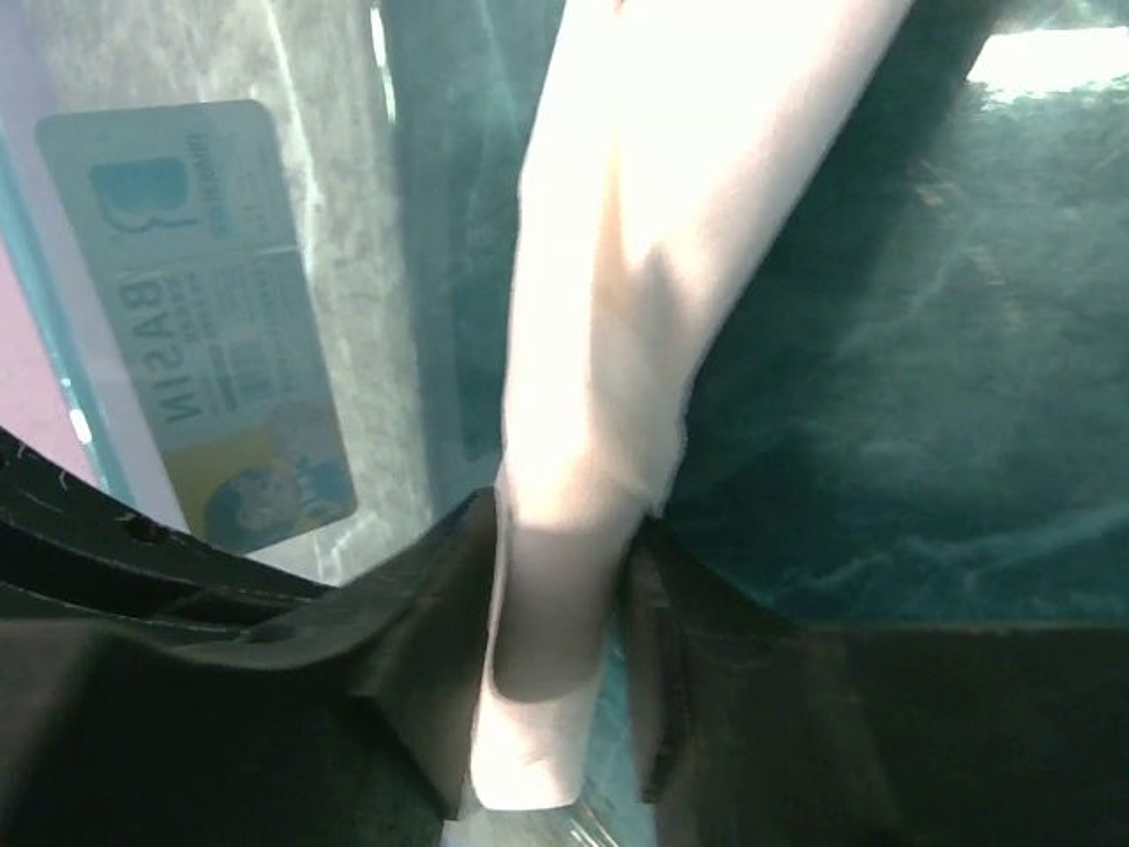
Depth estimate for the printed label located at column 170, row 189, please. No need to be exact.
6 inches.
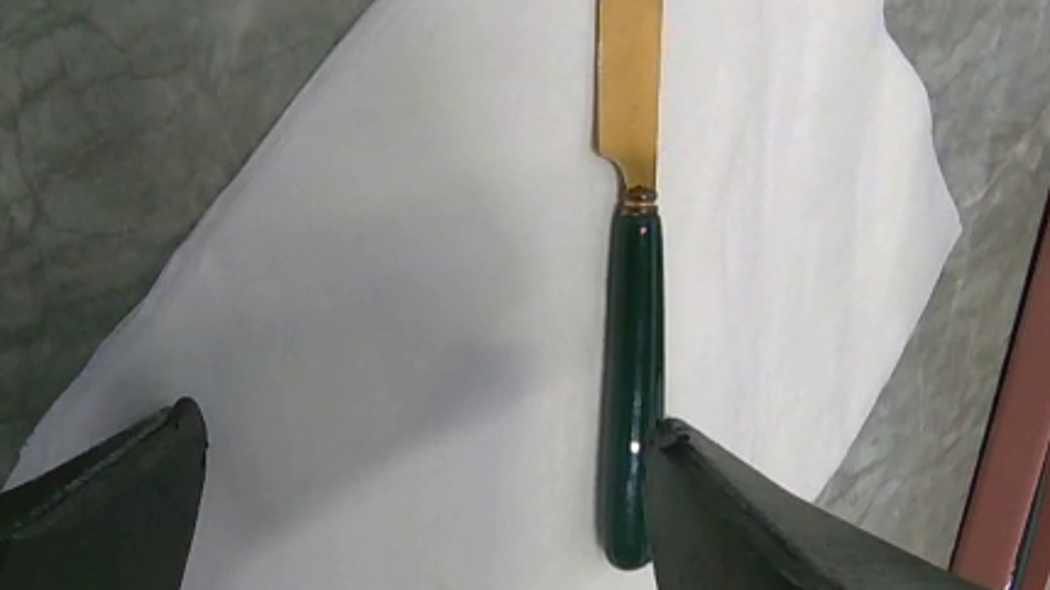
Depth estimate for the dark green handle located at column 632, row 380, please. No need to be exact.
8 inches.
